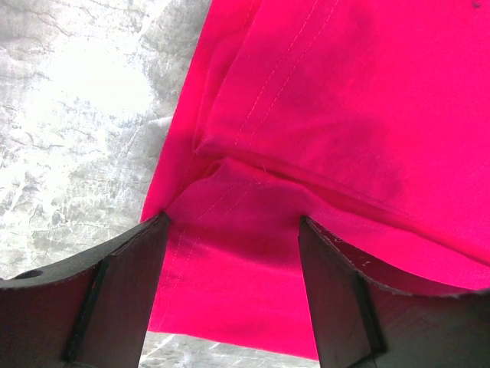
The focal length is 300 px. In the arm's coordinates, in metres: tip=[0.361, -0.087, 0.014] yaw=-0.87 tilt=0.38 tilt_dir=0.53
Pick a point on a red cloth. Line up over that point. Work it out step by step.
Red cloth: pixel (339, 113)
Where the gripper would land: (232, 221)
Offset right in the image ≈ 0.046 m
Offset up in the image ≈ 0.054 m
Image right, in the arm's axes = (cos(yaw), sin(yaw)) = (cos(-0.87), sin(-0.87)) = (0.645, -0.764)
Image up, in the arm's axes = (-sin(yaw), cos(yaw)) = (0.764, 0.645)
Move = offset right × image right + offset up × image up = 0.046 × (0.645, -0.764) + 0.054 × (0.764, 0.645) = (0.071, 0.000) m
New position = tip + move = (0.361, -0.087) + (0.071, 0.000) = (0.432, -0.087) m
Distance to move = √(0.071² + 0.000²) = 0.071 m
Lined up to begin with (within 0.02 m)? 0.071 ≥ 0.02, so no
